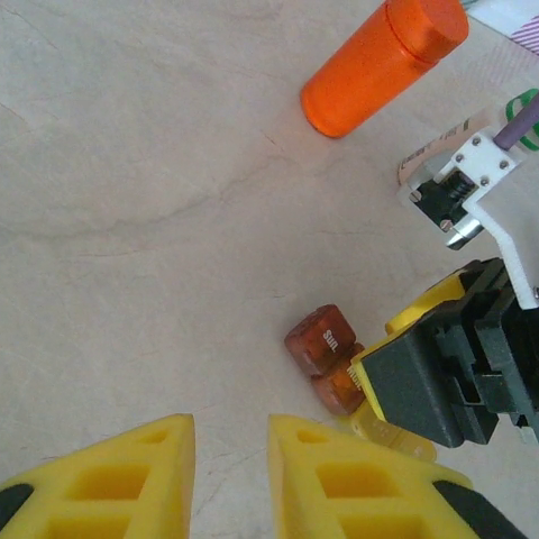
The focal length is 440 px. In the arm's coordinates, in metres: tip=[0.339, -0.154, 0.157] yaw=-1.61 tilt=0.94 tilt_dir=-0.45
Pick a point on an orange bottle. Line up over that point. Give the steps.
Orange bottle: at (381, 62)
Where the gripper would land: (89, 442)
Gap right in the picture ≈ 0.138 m
Gap up in the picture ≈ 0.225 m
Picture right, in the arm's axes = (cos(yaw), sin(yaw)) = (cos(-1.61), sin(-1.61)) = (-0.039, -0.999)
Picture up, in the arm's axes = (-sin(yaw), cos(yaw)) = (0.999, -0.039)
Move = gap right · picture right + gap up · picture up = 0.138 · (-0.039, -0.999) + 0.225 · (0.999, -0.039) = (0.219, -0.147) m
Target = tip + move = (0.339, -0.154) + (0.219, -0.147) = (0.558, -0.301) m
Distance to move = √(0.219² + (-0.147)²) = 0.264 m
Lined up to begin with (within 0.02 m)? 0.264 ≥ 0.02, so no
